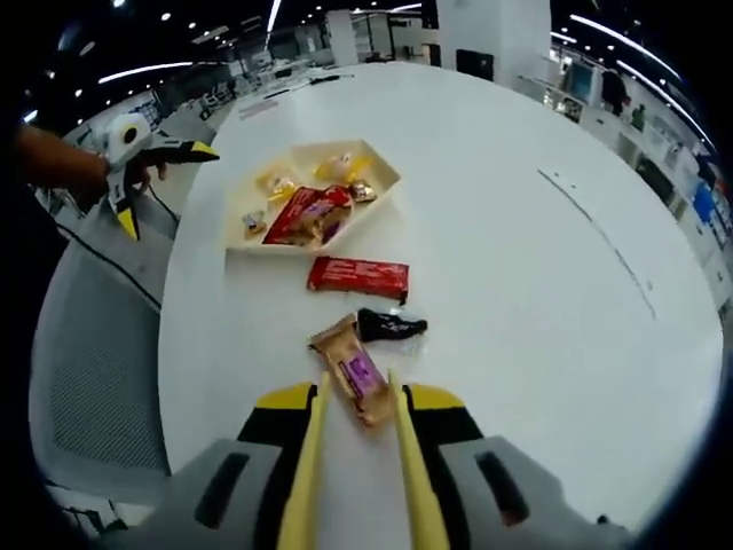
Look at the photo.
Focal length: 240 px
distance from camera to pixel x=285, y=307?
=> 20.3 cm
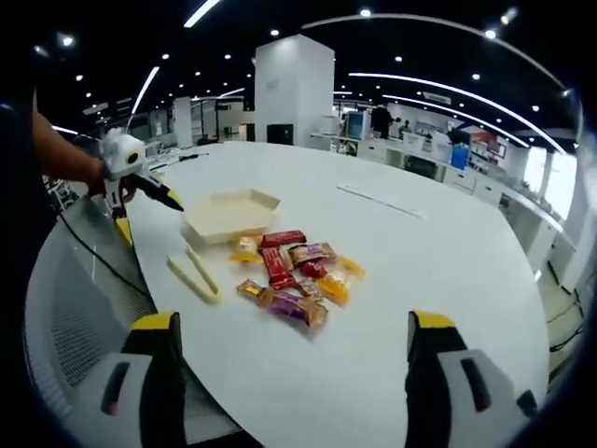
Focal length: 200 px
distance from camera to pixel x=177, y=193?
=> 56.9 cm
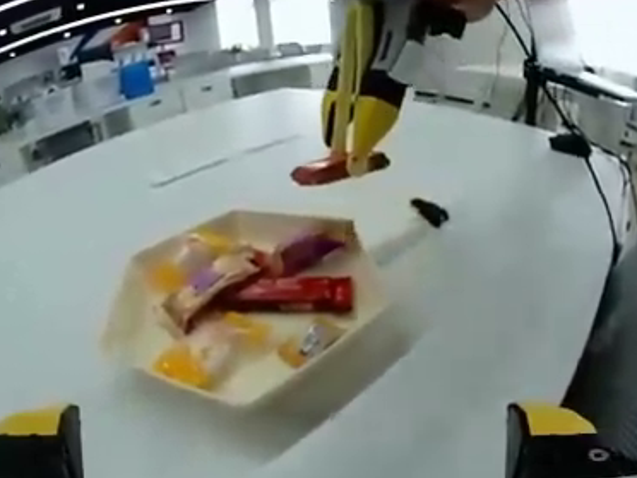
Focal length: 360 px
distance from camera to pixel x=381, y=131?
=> 25.5 cm
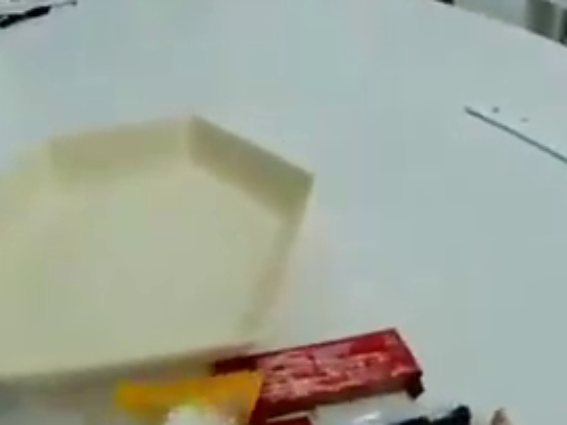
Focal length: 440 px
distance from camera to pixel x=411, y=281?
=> 23.5 cm
